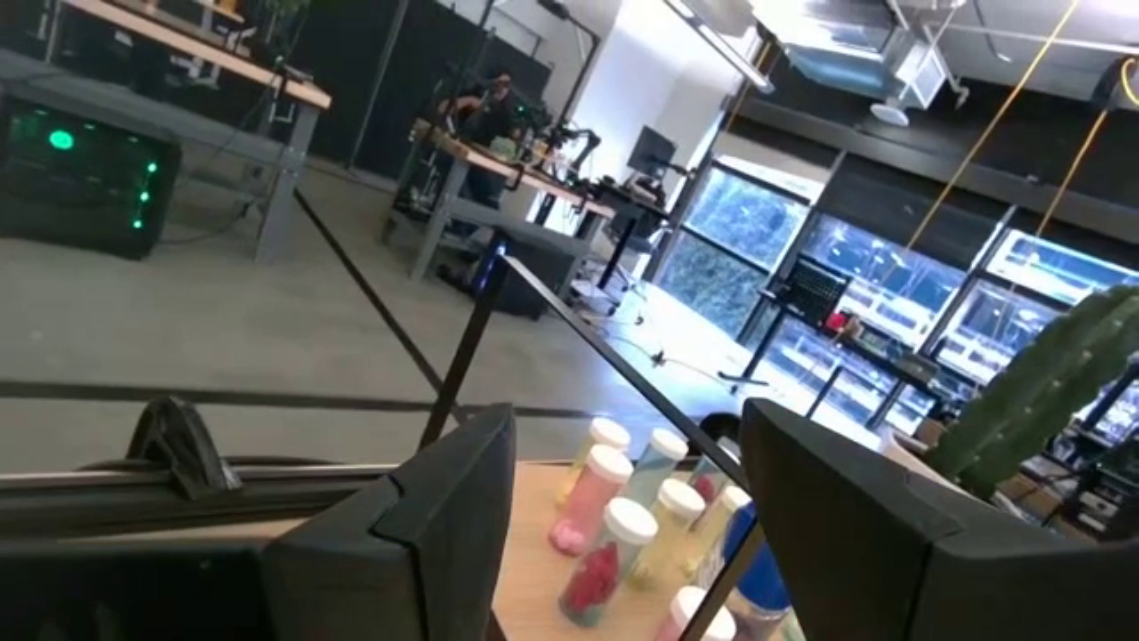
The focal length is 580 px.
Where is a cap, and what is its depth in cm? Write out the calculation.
Position in the image: (630, 522)
Opposite edges: (605, 509), (656, 534)
Span in the image = √((656 − 605)² + (534 − 509)²) = 57 px
Real span ≈ 2.7 cm
Distance = focal length × real span ÷ span in the image = 580 × 2.7 ÷ 57 = 27.5 cm
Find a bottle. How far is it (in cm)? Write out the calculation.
Position in the image: (607, 470)
Opposite edges: (564, 554), (616, 450)
Span in the image = √((616 − 564)² + (554 − 450)²) = 116 px
Real span ≈ 6.5 cm
Distance = focal length × real span ÷ span in the image = 580 × 6.5 ÷ 116 = 32.5 cm
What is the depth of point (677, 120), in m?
5.018
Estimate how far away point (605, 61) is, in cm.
447.6
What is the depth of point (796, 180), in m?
4.901
